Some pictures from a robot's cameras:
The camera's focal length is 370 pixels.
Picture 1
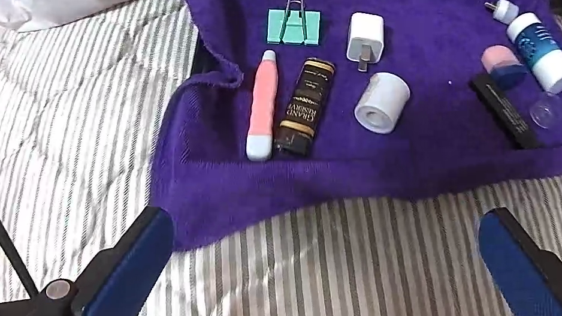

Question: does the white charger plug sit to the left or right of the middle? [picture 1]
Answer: right

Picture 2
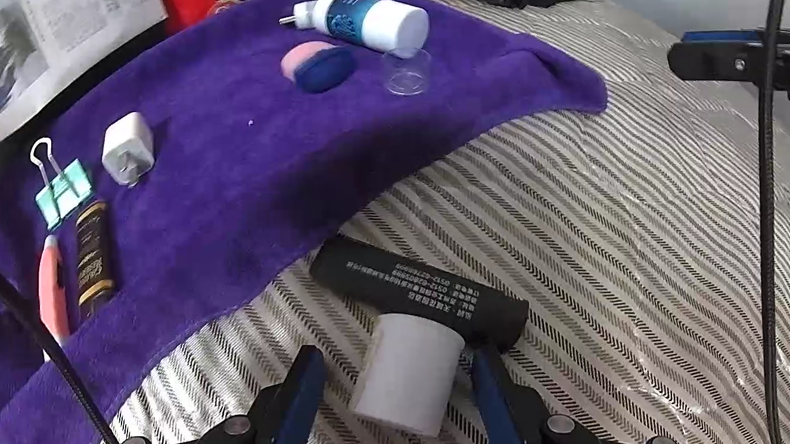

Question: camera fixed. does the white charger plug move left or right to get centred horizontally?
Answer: right

